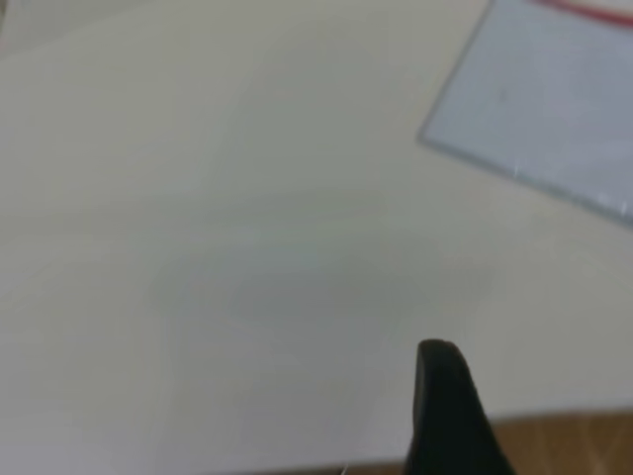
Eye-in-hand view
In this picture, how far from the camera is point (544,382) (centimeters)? 47.1 cm
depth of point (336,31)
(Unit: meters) 0.643 m
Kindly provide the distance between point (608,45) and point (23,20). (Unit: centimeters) 61.9 cm
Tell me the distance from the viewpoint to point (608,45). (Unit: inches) 24.5 in
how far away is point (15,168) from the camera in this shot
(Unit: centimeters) 57.2 cm
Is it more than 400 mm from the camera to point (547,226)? yes
